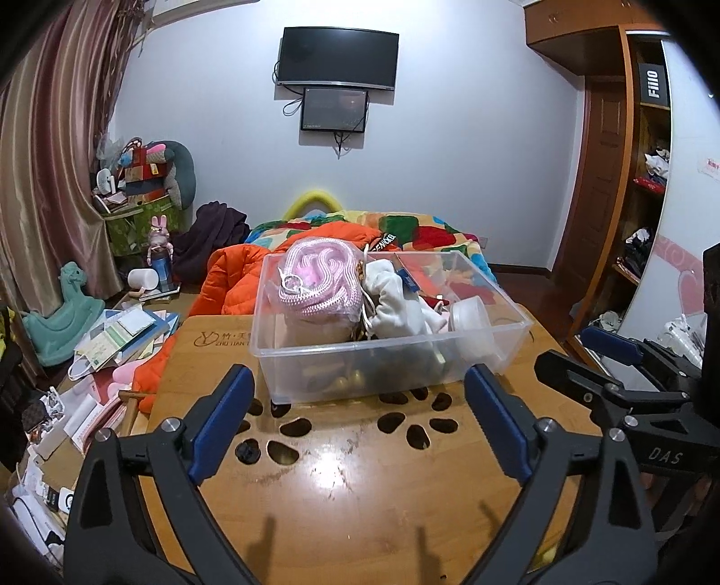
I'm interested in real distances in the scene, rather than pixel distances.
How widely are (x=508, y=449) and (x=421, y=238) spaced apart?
0.938m

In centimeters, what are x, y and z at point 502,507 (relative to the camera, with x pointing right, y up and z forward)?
(11.4, -17.5, 14.8)

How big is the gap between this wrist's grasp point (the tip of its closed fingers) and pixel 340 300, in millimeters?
92

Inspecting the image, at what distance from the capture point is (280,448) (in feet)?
0.626

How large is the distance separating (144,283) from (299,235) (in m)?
0.791

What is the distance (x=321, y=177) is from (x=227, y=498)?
179.9 cm

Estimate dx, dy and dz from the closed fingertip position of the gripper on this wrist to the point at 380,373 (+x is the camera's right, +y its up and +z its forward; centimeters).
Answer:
(1.7, -3.4, 9.4)

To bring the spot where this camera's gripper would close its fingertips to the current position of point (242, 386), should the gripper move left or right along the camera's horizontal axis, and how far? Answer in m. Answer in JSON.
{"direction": "left", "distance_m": 0.046}

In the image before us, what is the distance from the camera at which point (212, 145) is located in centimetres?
145.0

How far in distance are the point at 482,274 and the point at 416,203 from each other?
1683 mm

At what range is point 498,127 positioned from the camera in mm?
1588

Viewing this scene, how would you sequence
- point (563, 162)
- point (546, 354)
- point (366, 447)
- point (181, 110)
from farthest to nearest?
point (563, 162) → point (181, 110) → point (366, 447) → point (546, 354)

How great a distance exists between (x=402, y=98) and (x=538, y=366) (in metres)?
1.868

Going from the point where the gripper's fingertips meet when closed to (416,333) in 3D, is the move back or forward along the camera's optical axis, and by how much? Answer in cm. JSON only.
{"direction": "forward", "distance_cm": 9.1}

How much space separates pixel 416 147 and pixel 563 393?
6.121ft

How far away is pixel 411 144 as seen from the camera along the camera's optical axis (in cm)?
163.7

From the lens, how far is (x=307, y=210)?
5.839 ft

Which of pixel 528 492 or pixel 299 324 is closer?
pixel 528 492

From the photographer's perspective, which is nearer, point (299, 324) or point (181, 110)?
point (299, 324)

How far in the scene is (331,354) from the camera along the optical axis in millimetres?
196

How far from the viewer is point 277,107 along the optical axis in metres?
1.416

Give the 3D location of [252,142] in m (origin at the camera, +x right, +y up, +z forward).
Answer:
(-0.695, 0.953, 1.505)

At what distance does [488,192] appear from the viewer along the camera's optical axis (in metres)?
1.858

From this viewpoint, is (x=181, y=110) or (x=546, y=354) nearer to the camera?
(x=546, y=354)

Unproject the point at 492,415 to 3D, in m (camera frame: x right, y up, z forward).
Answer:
(0.047, -0.044, 0.083)

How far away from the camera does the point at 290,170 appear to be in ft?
5.373

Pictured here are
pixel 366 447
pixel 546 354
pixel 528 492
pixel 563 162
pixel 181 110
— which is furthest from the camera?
pixel 563 162
